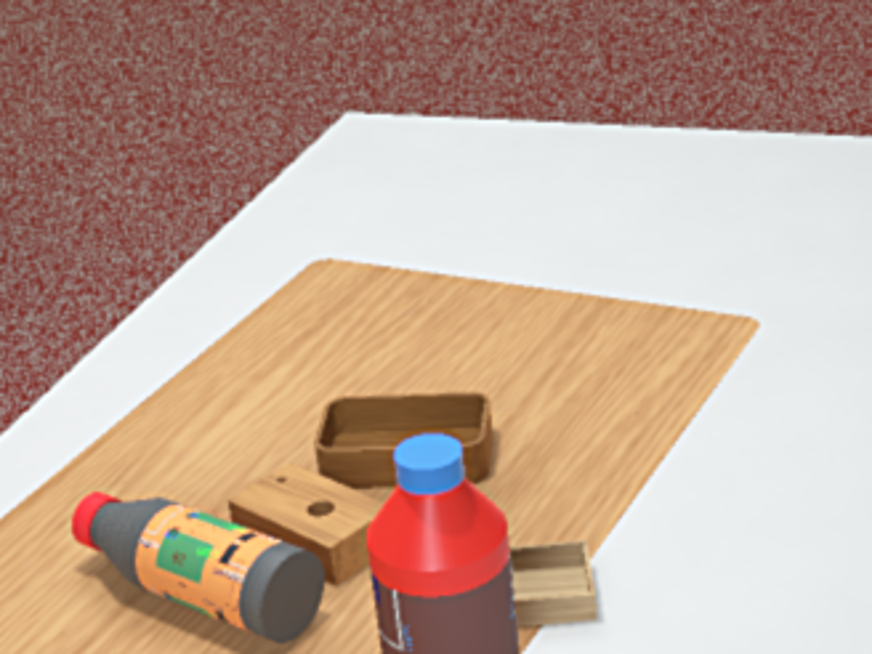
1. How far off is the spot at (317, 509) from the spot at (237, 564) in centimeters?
~9.2 centimeters
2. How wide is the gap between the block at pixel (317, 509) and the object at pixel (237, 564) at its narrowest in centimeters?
~1.8 centimeters
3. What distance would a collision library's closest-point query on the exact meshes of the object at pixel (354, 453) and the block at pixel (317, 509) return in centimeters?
~1.8 centimeters
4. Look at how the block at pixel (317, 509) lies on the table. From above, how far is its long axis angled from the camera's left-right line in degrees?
~43°
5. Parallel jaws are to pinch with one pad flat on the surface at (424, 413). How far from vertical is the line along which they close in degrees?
~90°
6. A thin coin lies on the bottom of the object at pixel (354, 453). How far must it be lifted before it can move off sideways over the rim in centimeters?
~2.3 centimeters
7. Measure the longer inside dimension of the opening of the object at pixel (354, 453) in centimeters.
~9.2 centimeters
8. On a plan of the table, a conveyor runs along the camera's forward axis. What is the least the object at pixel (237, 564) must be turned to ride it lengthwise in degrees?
~50°
